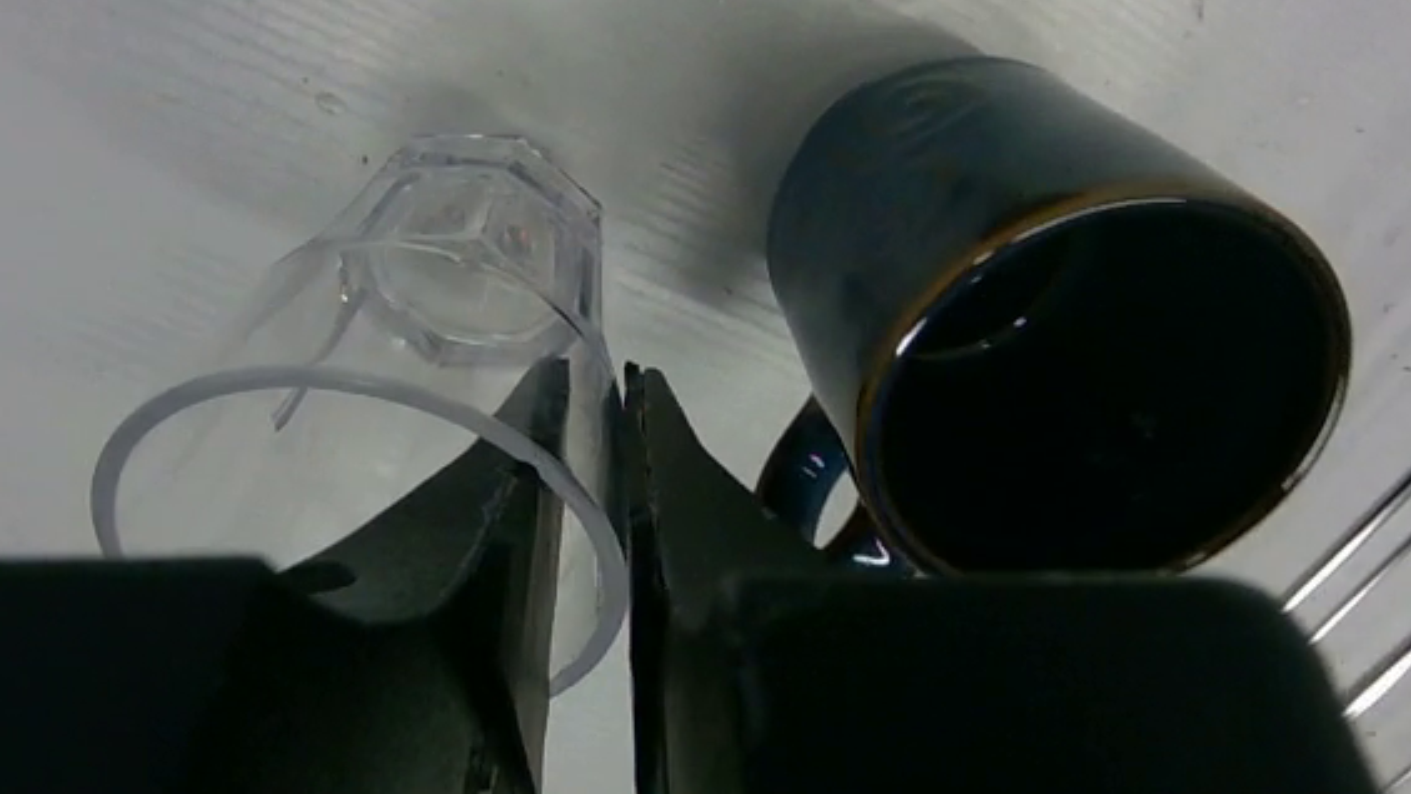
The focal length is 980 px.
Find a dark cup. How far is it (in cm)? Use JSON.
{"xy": [1072, 348], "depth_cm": 17.1}
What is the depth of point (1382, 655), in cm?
25.8
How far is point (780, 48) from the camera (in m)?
0.180
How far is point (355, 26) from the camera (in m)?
0.174
